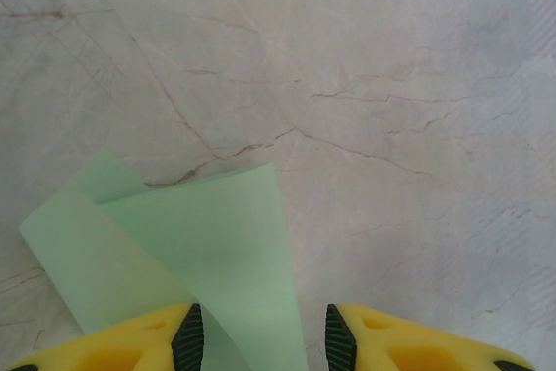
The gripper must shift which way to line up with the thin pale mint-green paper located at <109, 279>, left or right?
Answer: left
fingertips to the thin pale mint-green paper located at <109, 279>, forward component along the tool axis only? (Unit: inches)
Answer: 0.5 in
